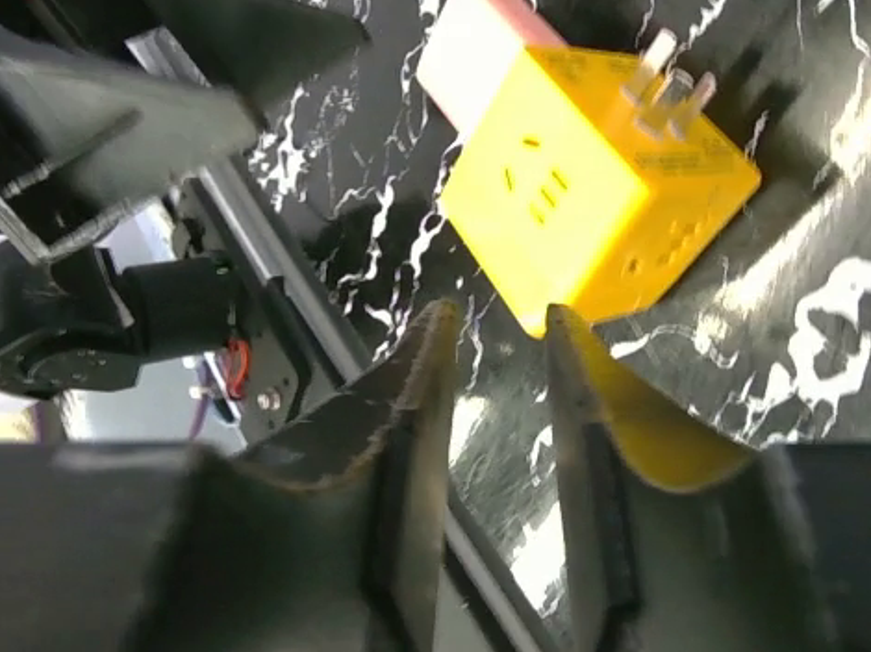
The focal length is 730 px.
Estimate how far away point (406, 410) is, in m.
0.09
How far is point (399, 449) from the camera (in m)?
0.08
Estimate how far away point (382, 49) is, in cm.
34.6
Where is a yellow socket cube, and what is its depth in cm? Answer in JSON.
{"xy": [584, 210], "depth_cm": 18.6}
